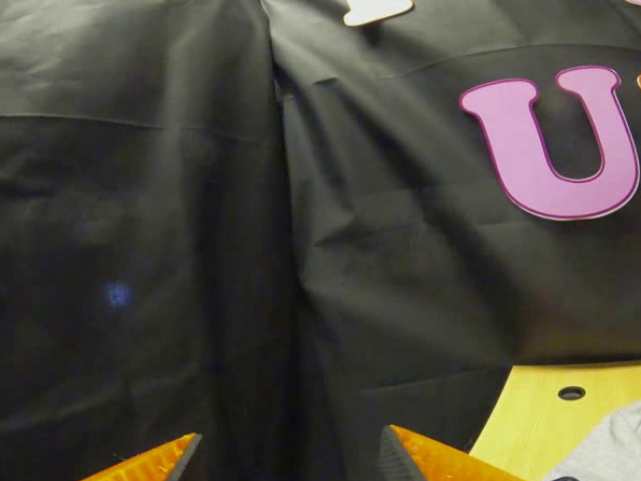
### the depth at the spot at (350, 380)?
a: 1455mm b: 673mm c: 311mm d: 3145mm
b

### the depth at the spot at (369, 61)?
a: 2189mm b: 1240mm c: 702mm
c

### the depth at the spot at (298, 334)?
a: 474mm b: 337mm c: 240mm d: 666mm
d

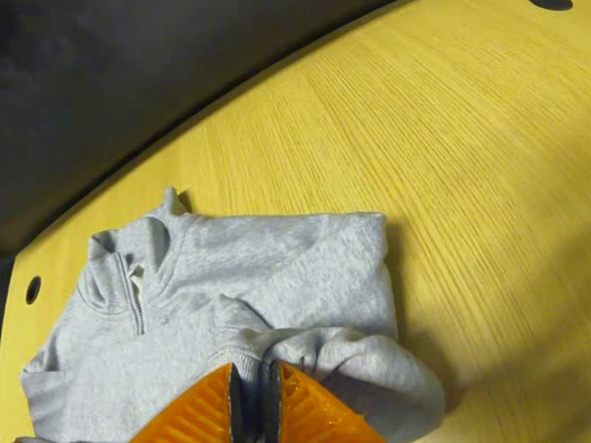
### the depth at the sweatshirt at pixel (230, 276)?
a: 451mm b: 166mm c: 274mm
c

### the depth at the spot at (441, 213)?
a: 247mm b: 676mm c: 408mm d: 1120mm
a

### the depth at the spot at (121, 334)?
a: 148mm b: 298mm
b

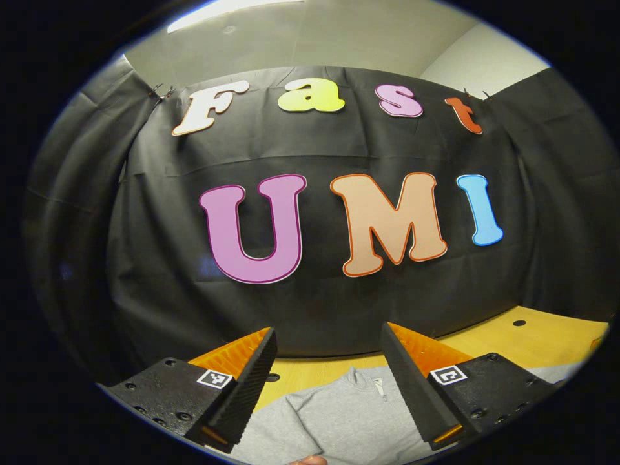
### the depth at the spot at (281, 303)?
a: 1210mm b: 550mm
b

### the depth at the spot at (359, 285)?
a: 546mm b: 370mm c: 807mm
a

### the depth at the spot at (392, 289)?
a: 255mm b: 529mm c: 1097mm d: 123mm
b

